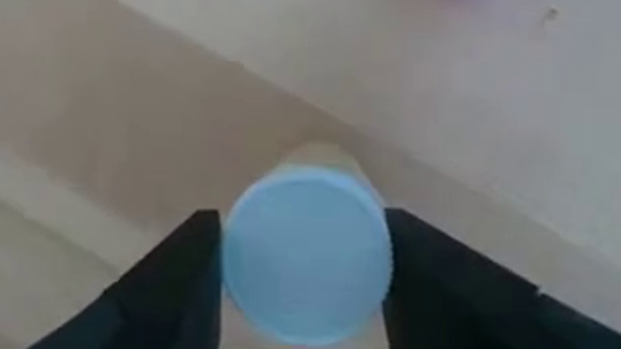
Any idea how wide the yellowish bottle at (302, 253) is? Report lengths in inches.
1.1 inches.

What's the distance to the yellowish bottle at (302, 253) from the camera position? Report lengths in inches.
3.8 inches.

